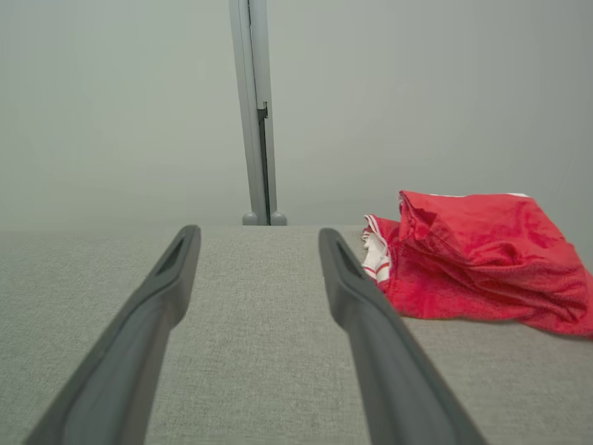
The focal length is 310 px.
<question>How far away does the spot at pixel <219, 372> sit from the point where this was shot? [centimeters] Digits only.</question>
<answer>22.6</answer>
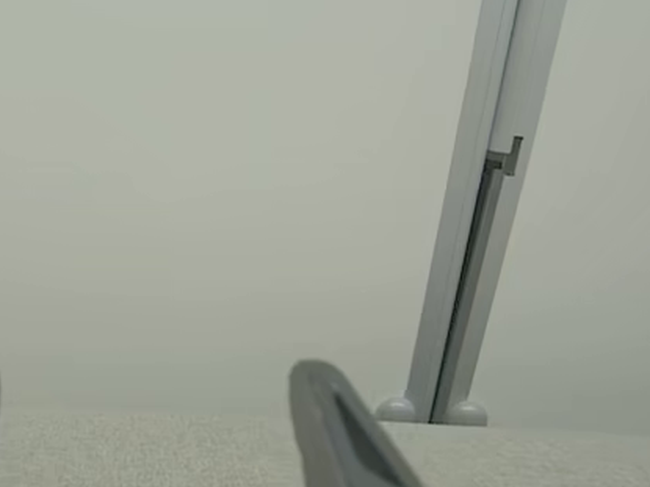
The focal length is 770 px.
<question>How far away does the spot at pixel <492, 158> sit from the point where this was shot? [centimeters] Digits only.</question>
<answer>75.2</answer>
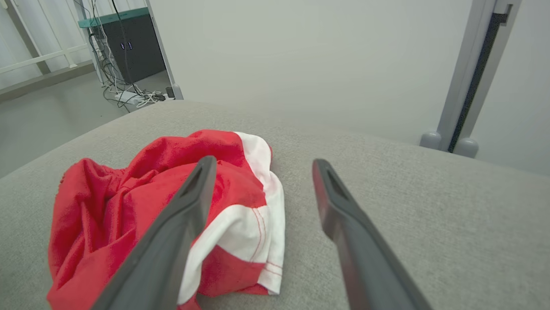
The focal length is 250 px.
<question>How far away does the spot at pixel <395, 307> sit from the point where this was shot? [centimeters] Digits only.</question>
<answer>5.5</answer>
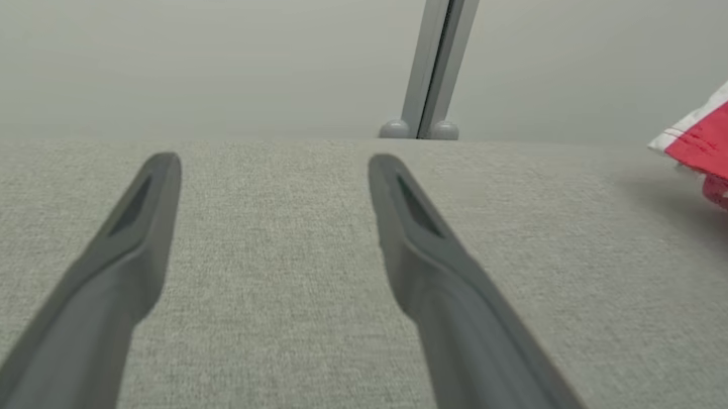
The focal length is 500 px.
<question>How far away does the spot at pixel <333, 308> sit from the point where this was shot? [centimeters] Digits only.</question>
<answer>21.3</answer>
